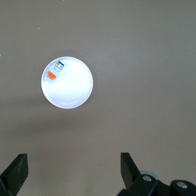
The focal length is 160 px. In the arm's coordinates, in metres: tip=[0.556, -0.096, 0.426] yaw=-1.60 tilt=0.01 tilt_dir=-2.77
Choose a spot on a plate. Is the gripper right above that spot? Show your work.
Plate: at (74, 92)
Going straight down, the gripper lands at: (79, 100)
Error right in the picture: about -0.021 m
Error up in the picture: about 0.030 m
Picture right, in the arm's axes = (cos(yaw), sin(yaw)) = (cos(-1.60), sin(-1.60)) = (-0.029, -1.000)
Picture up, in the arm's axes = (-sin(yaw), cos(yaw)) = (1.000, -0.029)
Move = error right * picture right + error up * picture up = -0.021 * (-0.029, -1.000) + 0.030 * (1.000, -0.029) = (0.031, 0.020) m
New position = tip + move = (0.556, -0.096) + (0.031, 0.020) = (0.587, -0.076) m
Distance to move = sqrt(0.031^2 + 0.020^2) = 0.037 m
Lined up (within 0.02 m)? 0.037 >= 0.02, so no
